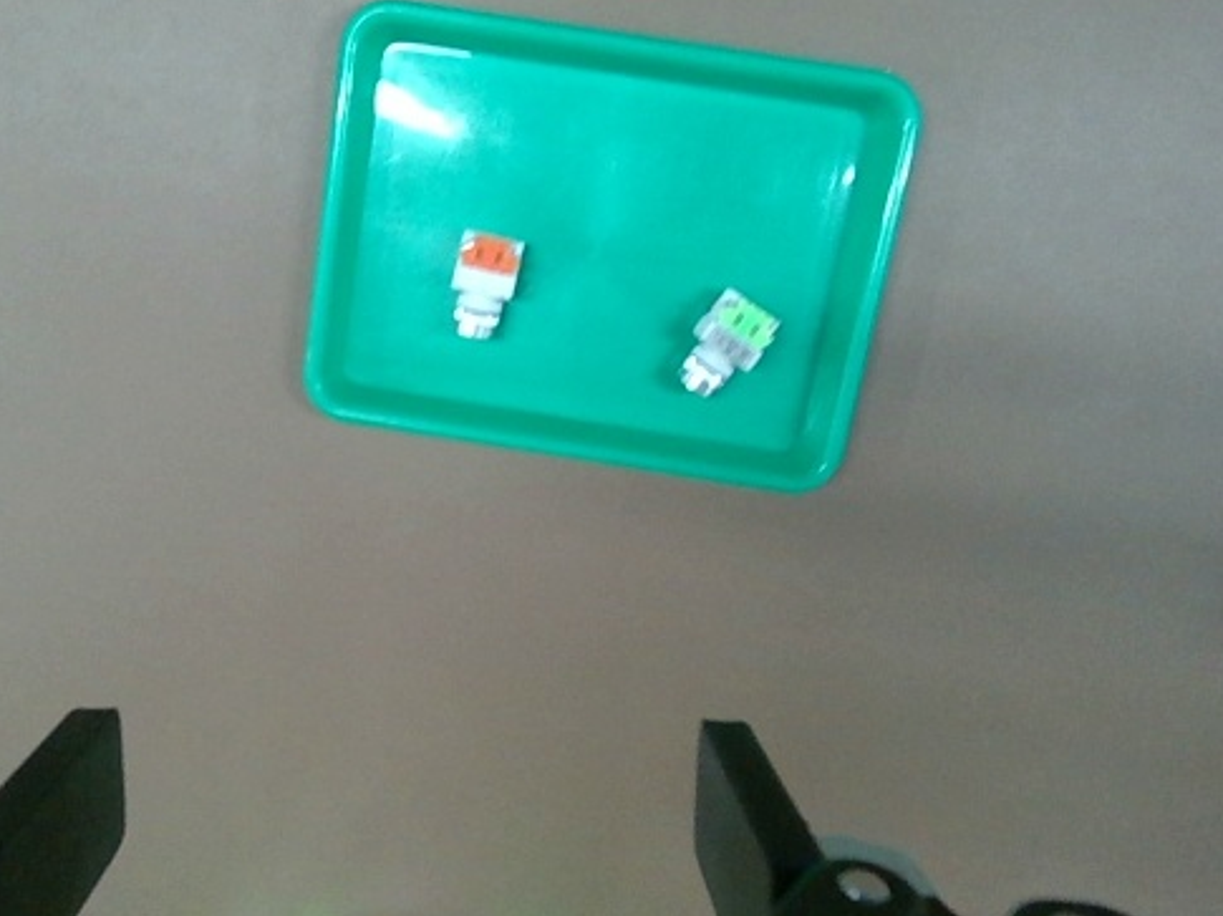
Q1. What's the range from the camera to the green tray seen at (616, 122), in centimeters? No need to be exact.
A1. The depth is 59 centimeters.

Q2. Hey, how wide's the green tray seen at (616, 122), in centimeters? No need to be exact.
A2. About 34 centimeters, judging by the image.

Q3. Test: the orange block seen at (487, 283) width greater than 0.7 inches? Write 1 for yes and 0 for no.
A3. 1

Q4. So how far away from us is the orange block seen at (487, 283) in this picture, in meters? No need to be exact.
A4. Close to 0.59 meters.

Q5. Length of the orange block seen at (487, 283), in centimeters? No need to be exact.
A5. 6 centimeters.

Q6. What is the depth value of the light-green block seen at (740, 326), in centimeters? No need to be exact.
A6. Roughly 58 centimeters.

